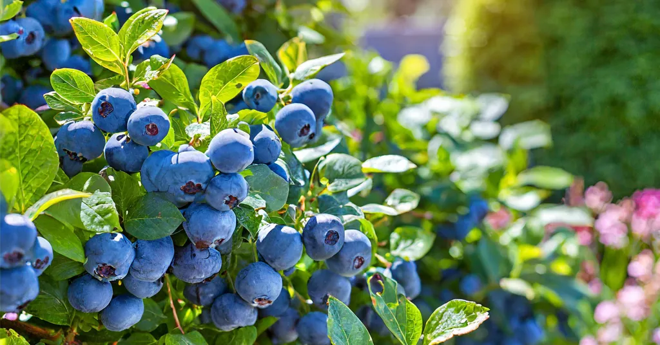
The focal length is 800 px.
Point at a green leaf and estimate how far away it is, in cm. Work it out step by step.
Position in the image: (53, 201)
Edges: (25, 212), (87, 192)
Span in the image = sqrt((87 - 25)^2 + (212 - 192)^2) = 65 px
Real span ≈ 2.0 cm
Distance from the camera = focal length * real span / span in the image = 800 * 2.0 / 65 = 24.6 cm
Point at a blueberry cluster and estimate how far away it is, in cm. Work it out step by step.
Position in the image: (118, 123)
Edges: (57, 151), (165, 115)
Span in the image = sqrt((165 - 57)^2 + (151 - 115)^2) = 114 px
Real span ≈ 4.0 cm
Distance from the camera = focal length * real span / span in the image = 800 * 4.0 / 114 = 28.1 cm
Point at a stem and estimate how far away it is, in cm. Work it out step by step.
Position in the image: (173, 304)
Edges: (165, 274), (181, 333)
Span in the image = sqrt((181 - 165)^2 + (333 - 274)^2) = 61 px
Real span ≈ 2.4 cm
Distance from the camera = focal length * real span / span in the image = 800 * 2.4 / 61 = 31.5 cm
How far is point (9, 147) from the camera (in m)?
0.256
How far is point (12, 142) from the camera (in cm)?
25.6
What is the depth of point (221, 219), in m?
0.271
